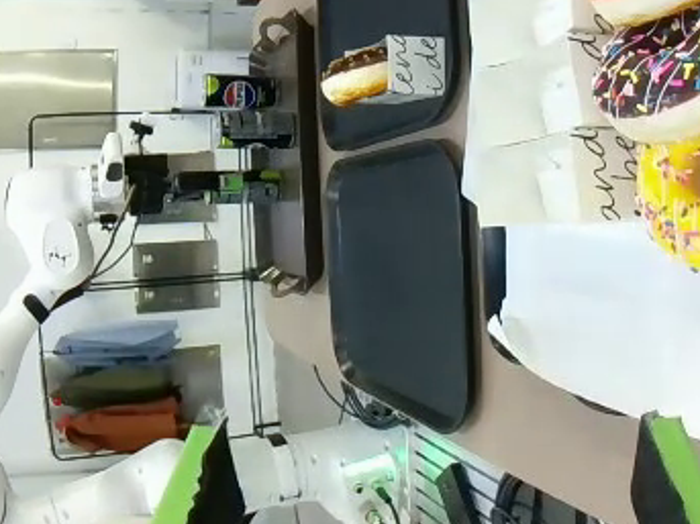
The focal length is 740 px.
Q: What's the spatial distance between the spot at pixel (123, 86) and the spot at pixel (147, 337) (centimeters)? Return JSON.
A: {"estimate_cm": 146.2}
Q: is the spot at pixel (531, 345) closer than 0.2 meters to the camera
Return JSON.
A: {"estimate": false}
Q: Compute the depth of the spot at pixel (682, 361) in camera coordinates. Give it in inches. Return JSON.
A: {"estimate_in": 14.6}
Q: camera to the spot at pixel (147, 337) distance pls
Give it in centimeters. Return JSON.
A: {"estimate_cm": 423.8}
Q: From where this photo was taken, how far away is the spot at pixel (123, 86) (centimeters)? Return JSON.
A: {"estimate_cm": 406.7}
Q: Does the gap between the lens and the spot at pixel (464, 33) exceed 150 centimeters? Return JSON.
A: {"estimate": false}
